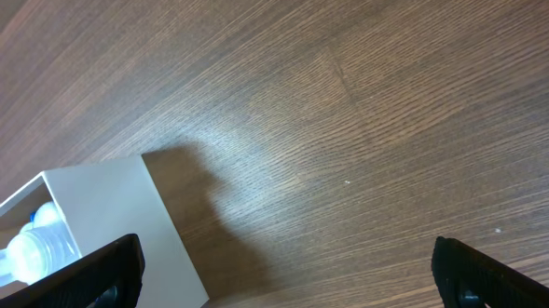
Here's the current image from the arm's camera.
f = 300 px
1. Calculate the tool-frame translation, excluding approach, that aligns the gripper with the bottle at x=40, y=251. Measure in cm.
Left 20.7 centimeters, down 11.2 centimeters.
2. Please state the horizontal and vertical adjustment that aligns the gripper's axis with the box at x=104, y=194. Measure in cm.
Left 18.7 centimeters, down 10.0 centimeters.
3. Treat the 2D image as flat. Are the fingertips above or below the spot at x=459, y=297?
Above.
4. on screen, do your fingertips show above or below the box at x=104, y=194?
Below.
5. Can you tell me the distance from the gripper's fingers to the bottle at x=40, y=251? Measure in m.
0.259 meters.
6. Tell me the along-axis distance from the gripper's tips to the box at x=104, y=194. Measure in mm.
171 millimeters.
